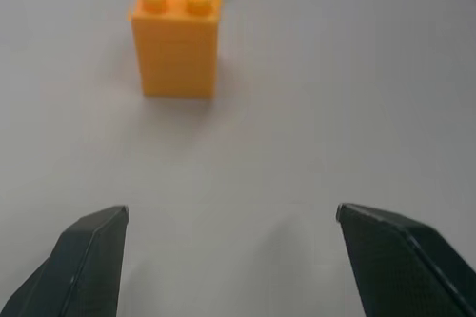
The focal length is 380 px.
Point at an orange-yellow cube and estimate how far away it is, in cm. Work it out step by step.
Location: (175, 29)
Edges: (132, 27), (217, 33)
Apparent span = √((217 − 132)² + (33 − 27)²) = 85 px
Actual span ≈ 3.0 cm
Distance from the camera = focal length × actual span / apparent span = 380 × 3.0 / 85 = 13.4 cm
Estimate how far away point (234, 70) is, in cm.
15.9
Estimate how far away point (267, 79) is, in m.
0.155
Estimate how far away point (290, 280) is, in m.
0.103
